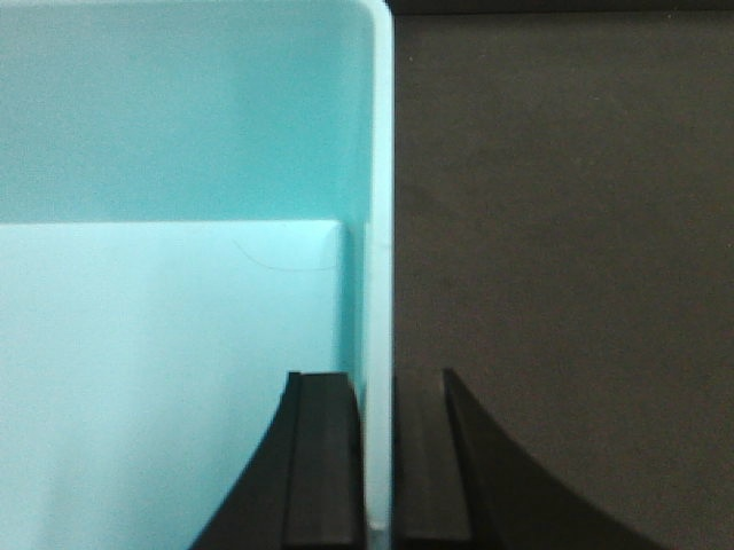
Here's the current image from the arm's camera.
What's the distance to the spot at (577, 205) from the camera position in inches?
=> 24.7 inches.
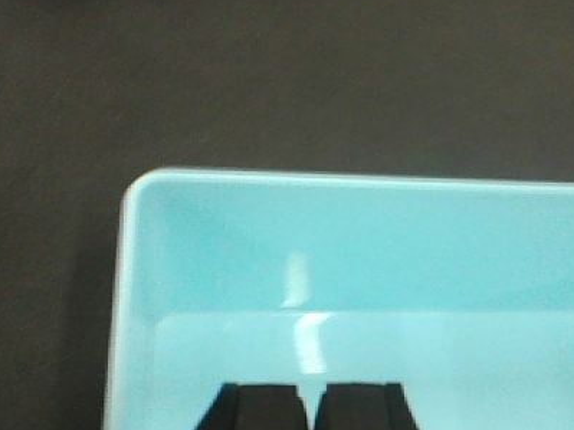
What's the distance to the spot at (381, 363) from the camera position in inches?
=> 13.5 inches.
